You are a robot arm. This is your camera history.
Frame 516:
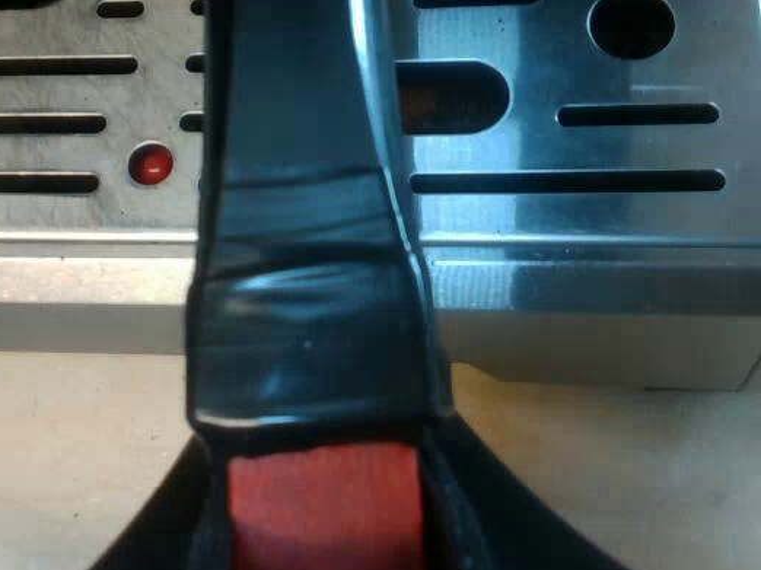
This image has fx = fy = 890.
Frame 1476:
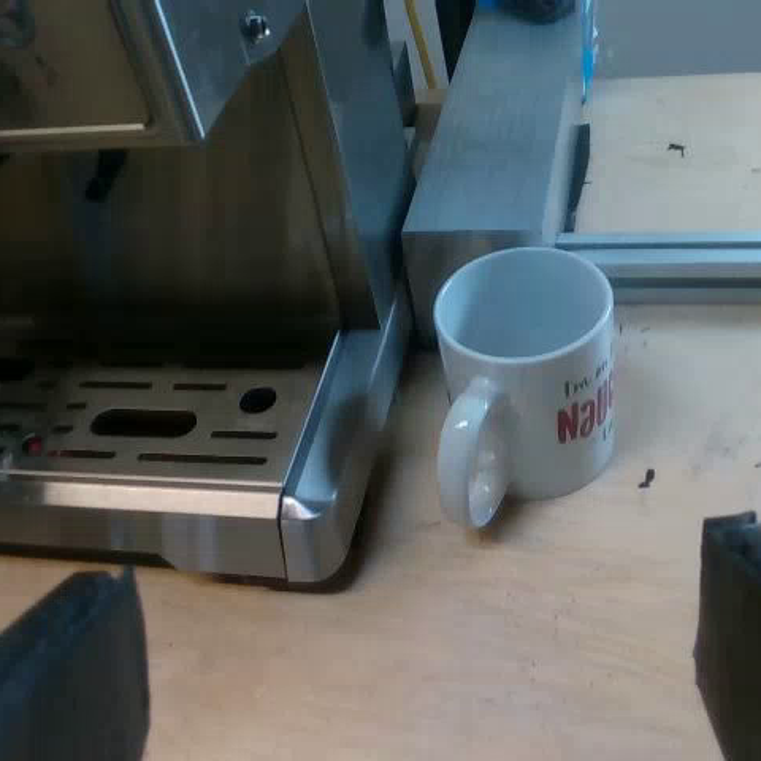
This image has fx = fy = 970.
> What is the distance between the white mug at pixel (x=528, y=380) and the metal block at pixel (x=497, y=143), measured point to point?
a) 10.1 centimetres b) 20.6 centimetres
b)
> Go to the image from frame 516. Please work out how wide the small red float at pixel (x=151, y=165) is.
1.1 centimetres
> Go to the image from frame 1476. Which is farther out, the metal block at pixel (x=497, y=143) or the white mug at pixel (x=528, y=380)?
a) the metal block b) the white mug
a)
